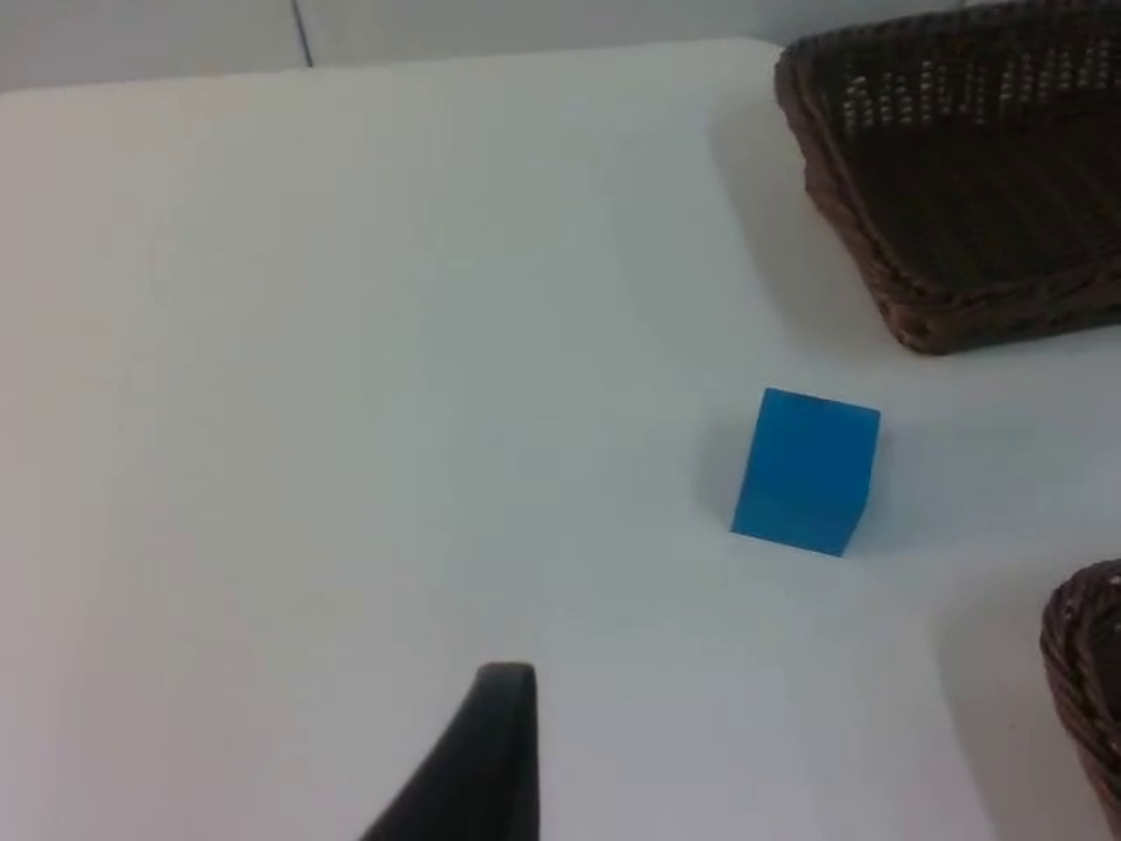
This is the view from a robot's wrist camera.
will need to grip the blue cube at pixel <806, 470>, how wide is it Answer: Something like 50mm.
